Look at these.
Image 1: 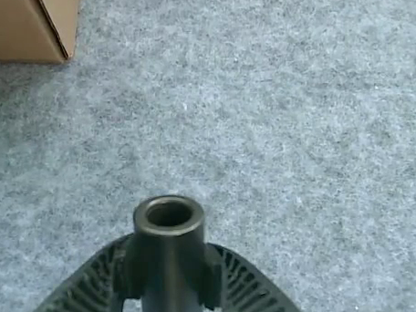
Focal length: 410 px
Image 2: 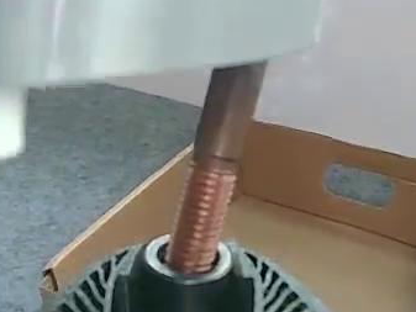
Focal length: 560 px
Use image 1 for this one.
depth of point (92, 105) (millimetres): 180
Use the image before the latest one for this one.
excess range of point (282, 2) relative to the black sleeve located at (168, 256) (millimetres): 98
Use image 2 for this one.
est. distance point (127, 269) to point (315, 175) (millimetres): 279
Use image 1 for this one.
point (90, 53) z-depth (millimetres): 190
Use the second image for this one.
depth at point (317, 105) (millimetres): 485
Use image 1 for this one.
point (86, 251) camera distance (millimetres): 158
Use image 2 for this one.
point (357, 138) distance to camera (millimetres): 476
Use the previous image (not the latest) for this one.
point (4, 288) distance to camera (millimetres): 153
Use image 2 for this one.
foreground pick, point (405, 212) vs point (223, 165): point (223, 165)
